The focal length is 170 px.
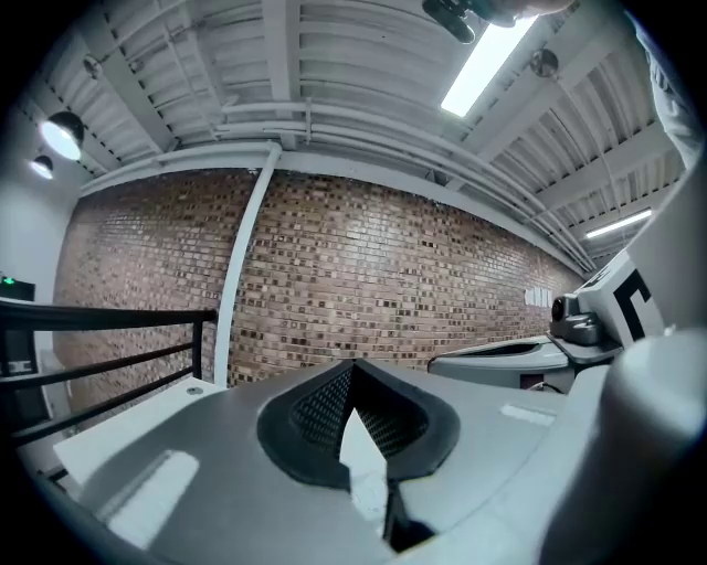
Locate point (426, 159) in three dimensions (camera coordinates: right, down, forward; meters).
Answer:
(0.713, -1.197, 1.357)

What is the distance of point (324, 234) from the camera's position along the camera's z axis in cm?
134.8

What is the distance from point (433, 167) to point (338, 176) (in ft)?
3.13

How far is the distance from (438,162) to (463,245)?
910 mm

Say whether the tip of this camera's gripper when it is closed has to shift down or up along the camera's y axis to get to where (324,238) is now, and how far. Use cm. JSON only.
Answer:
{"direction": "up", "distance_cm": 39.8}

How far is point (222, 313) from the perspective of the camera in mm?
963

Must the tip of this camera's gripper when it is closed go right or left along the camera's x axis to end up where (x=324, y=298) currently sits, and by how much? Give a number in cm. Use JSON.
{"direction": "left", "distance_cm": 24.2}

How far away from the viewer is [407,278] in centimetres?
141.7

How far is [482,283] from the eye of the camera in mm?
1587

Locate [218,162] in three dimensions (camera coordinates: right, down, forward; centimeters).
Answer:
(-143.5, -124.3, 124.0)

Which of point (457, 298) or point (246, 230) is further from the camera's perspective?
point (457, 298)

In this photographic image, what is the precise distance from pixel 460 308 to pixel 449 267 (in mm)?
421

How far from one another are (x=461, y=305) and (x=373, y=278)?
3.099 ft

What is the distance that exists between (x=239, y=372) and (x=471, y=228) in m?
2.69

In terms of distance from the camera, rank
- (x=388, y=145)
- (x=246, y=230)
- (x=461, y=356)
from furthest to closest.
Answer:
(x=388, y=145), (x=246, y=230), (x=461, y=356)

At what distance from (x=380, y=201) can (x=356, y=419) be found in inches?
64.02

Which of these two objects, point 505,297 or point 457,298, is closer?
point 457,298

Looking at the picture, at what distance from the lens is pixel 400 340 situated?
1.32 m

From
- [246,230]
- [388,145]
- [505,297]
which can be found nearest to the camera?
[246,230]

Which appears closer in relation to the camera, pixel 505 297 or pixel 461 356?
pixel 461 356

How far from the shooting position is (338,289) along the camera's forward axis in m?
1.30

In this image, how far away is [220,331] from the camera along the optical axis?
94.2 centimetres

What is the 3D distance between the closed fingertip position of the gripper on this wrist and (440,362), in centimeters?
5.5

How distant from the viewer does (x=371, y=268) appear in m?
1.38

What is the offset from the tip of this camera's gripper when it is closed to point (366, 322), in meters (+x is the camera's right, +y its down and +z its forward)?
(0.084, 0.284, 1.186)

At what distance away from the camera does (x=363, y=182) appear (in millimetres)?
1501

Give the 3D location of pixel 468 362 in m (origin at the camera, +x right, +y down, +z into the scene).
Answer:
(0.073, 0.053, 0.088)
